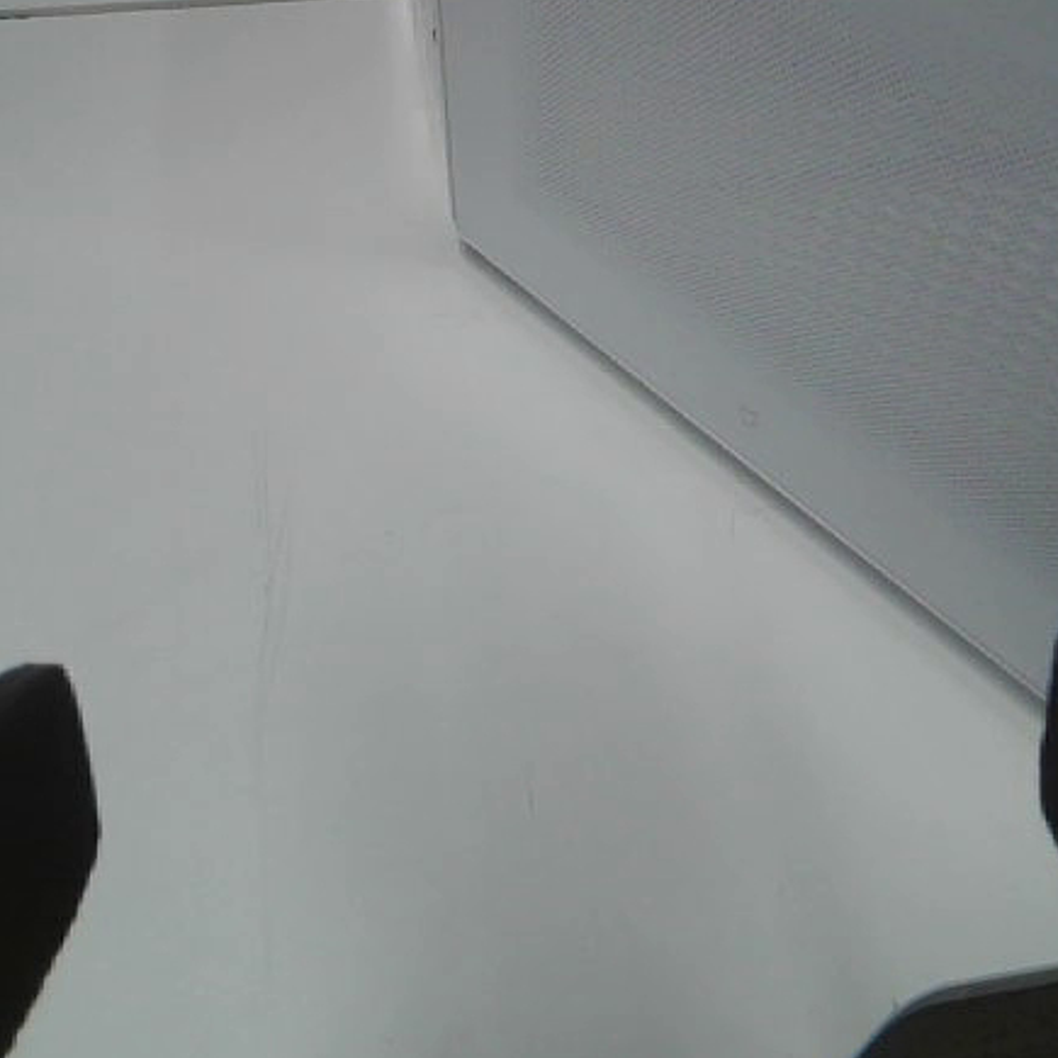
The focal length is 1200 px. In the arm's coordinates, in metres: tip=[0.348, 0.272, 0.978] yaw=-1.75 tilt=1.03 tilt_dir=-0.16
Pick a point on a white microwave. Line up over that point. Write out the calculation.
White microwave: pixel (959, 207)
Where the gripper would land: below the picture
Gap right in the picture ≈ 0.100 m
Gap up in the picture ≈ 0.193 m
Picture right, in the arm's axes = (cos(yaw), sin(yaw)) = (cos(-1.75), sin(-1.75)) = (-0.178, -0.984)
Picture up, in the arm's axes = (-sin(yaw), cos(yaw)) = (0.984, -0.178)
Move = gap right × picture right + gap up × picture up = 0.100 × (-0.178, -0.984) + 0.193 × (0.984, -0.178) = (0.172, -0.133) m
Target = tip + move = (0.348, 0.272) + (0.172, -0.133) = (0.520, 0.139) m
Length of the move = √(0.172² + (-0.133)²) = 0.217 m
Lined up to begin with (within 0.02 m)? 0.217 ≥ 0.02, so no
